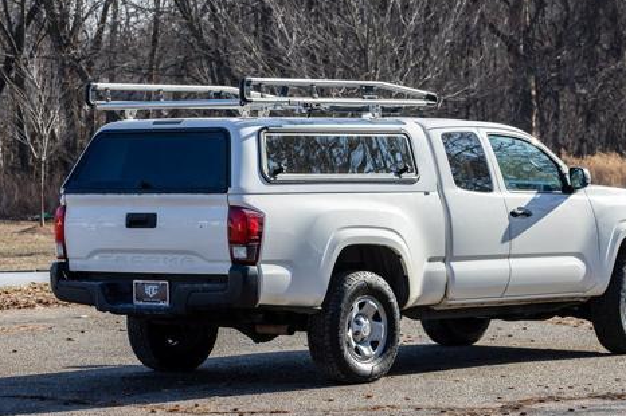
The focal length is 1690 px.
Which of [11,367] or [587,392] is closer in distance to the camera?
[587,392]

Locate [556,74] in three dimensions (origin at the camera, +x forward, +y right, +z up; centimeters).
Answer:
(4576, 664, 364)

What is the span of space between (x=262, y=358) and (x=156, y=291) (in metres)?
2.51

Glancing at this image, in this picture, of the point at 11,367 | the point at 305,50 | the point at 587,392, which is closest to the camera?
the point at 587,392

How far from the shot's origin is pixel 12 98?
4808cm

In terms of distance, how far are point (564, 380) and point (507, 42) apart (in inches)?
1422

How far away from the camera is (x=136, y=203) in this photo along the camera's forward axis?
38.8 ft

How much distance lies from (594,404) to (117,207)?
11.9 ft

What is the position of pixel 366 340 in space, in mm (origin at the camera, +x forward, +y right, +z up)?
(12012, 378, -942)

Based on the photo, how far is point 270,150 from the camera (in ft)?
38.7

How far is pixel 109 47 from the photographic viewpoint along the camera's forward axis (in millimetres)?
50116

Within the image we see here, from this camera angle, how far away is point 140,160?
12117 millimetres

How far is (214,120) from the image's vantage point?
1180 centimetres

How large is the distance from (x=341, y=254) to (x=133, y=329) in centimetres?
192

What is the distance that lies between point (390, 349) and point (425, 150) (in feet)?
5.25

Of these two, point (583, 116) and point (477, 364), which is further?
point (583, 116)

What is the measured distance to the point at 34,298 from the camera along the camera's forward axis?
19834 mm

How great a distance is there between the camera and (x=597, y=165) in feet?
125

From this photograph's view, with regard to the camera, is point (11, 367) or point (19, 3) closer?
point (11, 367)

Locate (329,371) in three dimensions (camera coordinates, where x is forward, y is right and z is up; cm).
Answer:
(1174, 12, -113)

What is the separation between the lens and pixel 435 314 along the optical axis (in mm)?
12877

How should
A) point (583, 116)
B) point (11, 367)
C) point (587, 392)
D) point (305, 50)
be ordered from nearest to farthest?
point (587, 392) < point (11, 367) < point (305, 50) < point (583, 116)

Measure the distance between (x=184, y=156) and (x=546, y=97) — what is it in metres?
35.3
